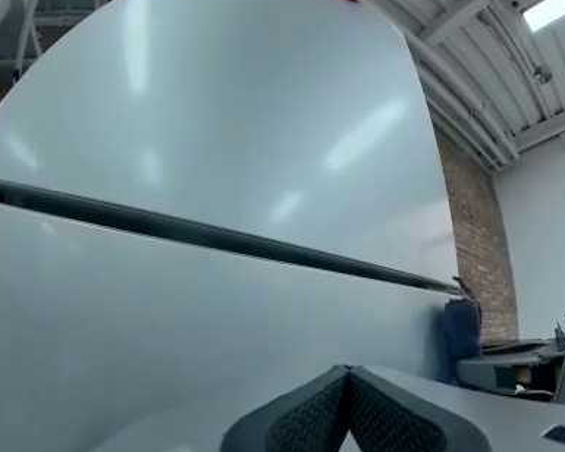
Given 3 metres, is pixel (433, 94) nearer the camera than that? Yes.
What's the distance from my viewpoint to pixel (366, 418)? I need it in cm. 6.9 centimetres.
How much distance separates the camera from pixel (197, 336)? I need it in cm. 11.4 centimetres.
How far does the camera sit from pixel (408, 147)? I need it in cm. 27.7 centimetres.
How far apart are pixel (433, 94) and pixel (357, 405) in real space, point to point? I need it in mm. 2333 millimetres.
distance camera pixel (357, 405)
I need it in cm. 7.7 centimetres.
